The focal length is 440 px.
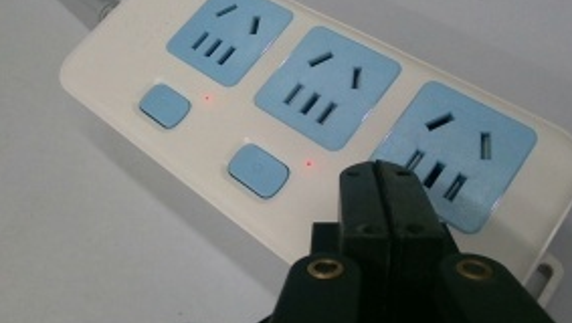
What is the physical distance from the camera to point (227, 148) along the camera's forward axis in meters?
0.13

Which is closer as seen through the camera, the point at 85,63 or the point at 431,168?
the point at 431,168

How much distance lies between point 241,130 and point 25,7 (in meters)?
0.17

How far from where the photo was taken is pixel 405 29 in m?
0.17

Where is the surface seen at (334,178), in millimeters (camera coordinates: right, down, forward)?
(13, 5, 119)

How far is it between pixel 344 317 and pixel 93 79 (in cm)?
13.3

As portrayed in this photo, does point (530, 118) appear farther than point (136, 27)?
No

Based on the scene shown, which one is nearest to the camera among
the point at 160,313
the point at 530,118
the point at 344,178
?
the point at 344,178

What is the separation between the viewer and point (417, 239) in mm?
71

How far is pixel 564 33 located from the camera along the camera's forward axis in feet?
0.48

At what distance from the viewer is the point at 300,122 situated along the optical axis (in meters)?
0.13

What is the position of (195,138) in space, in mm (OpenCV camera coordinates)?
(-27, -7, 137)

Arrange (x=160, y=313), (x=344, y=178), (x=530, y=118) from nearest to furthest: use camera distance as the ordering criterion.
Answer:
(x=344, y=178)
(x=530, y=118)
(x=160, y=313)

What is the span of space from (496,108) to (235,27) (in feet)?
0.28

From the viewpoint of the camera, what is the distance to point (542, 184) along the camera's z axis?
10.4cm

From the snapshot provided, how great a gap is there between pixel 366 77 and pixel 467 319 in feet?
0.28

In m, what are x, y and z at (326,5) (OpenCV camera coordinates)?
(0.017, -0.065, 0.181)

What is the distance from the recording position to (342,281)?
0.221 feet

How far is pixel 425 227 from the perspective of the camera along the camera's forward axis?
0.240 feet

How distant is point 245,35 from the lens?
0.482 ft

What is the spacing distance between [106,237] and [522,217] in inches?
5.45

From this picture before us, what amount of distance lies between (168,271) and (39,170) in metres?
0.08
